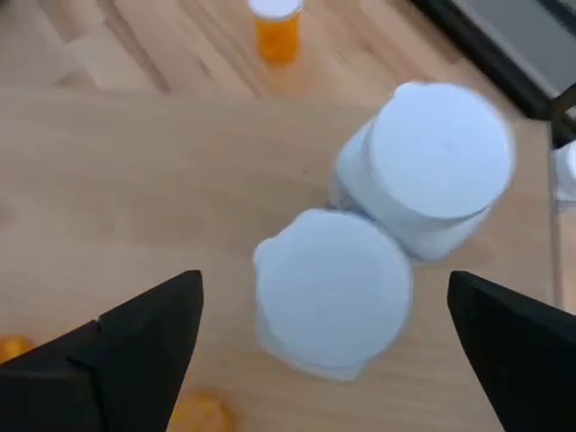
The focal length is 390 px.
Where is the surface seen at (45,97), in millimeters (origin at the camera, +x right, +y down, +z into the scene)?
(-128, -62, 205)

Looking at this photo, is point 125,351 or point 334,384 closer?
point 125,351

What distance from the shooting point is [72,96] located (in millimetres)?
205

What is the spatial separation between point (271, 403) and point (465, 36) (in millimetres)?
358

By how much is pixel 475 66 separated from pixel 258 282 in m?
0.359

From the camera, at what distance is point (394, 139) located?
0.105 metres

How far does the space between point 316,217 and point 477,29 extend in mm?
354

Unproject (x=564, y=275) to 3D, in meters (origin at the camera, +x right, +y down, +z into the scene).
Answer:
(0.230, 0.049, 0.316)

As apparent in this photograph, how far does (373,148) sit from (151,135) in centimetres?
13.3

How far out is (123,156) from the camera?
0.196 m

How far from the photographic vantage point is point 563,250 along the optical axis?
321 mm

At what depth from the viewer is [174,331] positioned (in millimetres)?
86

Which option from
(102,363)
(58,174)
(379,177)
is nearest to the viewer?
(102,363)

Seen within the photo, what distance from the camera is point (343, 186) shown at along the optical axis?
0.129 m

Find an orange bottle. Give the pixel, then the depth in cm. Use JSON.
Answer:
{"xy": [275, 33], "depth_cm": 32.8}

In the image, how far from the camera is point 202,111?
0.200 meters

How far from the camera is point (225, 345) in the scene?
174mm

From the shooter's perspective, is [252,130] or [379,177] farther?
[252,130]
